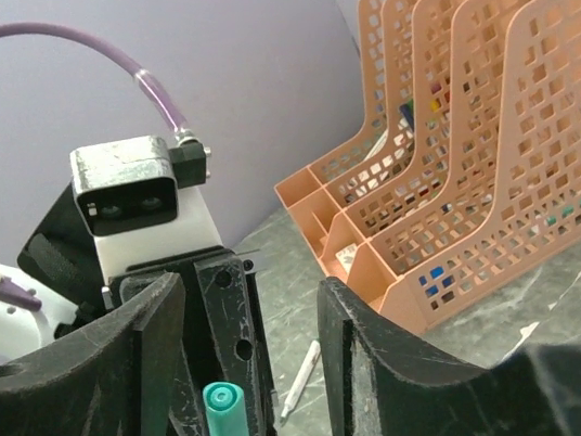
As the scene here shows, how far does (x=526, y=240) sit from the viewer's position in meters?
0.513

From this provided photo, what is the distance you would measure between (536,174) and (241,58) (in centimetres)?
51.4

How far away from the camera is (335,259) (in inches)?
25.63

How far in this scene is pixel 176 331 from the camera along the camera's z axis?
0.131 metres

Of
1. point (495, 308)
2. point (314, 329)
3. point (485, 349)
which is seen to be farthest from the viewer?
point (314, 329)

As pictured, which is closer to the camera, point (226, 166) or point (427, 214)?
point (427, 214)

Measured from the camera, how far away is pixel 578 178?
1.605 ft

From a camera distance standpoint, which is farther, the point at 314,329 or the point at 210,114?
the point at 210,114

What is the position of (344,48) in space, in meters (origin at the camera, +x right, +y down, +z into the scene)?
(0.101, -0.321, 0.902)

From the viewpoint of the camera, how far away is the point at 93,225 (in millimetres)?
207

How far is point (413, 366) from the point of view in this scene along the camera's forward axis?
0.074 m

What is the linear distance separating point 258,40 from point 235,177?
237mm

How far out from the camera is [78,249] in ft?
0.890

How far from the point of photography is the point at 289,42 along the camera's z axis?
839 millimetres

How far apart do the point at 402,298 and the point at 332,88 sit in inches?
20.95

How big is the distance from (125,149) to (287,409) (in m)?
0.422

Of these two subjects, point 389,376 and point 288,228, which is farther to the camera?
point 288,228

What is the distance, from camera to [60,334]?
1.034 ft

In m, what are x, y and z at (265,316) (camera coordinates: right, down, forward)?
(-0.038, 0.142, 0.678)

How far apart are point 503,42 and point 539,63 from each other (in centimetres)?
8.6

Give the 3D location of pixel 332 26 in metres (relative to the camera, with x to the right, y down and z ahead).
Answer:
(0.076, -0.353, 0.877)

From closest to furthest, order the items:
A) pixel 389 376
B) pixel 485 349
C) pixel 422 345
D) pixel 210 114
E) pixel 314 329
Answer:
pixel 389 376
pixel 422 345
pixel 485 349
pixel 314 329
pixel 210 114
